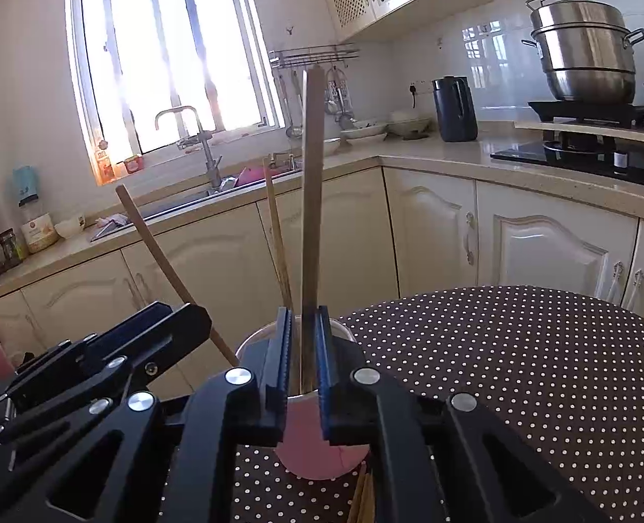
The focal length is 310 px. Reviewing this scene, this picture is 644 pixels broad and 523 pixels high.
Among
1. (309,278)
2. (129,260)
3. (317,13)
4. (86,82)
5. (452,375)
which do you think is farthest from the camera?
(317,13)

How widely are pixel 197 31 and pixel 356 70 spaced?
836 mm

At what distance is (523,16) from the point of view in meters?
0.688

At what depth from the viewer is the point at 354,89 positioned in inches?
55.90

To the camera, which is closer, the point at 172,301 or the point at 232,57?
the point at 172,301

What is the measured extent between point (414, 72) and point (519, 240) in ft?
3.935

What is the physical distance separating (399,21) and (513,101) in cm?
57.5

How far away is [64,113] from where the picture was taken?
3.059 feet

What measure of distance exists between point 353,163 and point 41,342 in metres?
1.216

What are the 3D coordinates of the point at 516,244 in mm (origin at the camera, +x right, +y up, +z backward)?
(428, 30, -594)

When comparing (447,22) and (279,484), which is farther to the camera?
(447,22)

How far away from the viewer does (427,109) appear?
1.409 metres

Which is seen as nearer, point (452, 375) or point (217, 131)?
point (452, 375)

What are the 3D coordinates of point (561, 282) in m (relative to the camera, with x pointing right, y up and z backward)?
(0.487, -0.053, -0.501)

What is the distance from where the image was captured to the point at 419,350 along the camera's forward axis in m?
0.307

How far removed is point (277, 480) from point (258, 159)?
1339 millimetres

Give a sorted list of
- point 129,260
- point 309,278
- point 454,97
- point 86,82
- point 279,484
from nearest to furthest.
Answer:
point 309,278 < point 279,484 < point 129,260 < point 454,97 < point 86,82

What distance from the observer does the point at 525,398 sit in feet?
0.697

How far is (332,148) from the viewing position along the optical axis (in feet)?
3.966

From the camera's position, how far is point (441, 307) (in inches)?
14.17

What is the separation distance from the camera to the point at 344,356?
0.301 ft

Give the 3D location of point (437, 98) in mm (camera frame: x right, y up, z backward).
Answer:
(407, 550, -926)

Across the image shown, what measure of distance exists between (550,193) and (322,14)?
142.2cm
